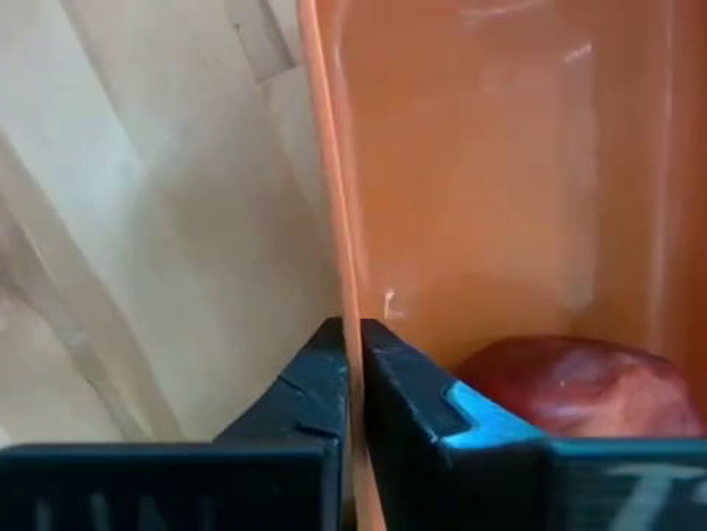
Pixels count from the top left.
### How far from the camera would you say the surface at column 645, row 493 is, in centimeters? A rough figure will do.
4

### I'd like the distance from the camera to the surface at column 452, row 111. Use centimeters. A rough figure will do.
17

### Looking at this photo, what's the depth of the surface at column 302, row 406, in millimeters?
66

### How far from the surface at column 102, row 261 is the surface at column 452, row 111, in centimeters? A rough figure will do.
13

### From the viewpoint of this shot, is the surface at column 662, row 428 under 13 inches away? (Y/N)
Y

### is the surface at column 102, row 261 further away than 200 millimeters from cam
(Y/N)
N

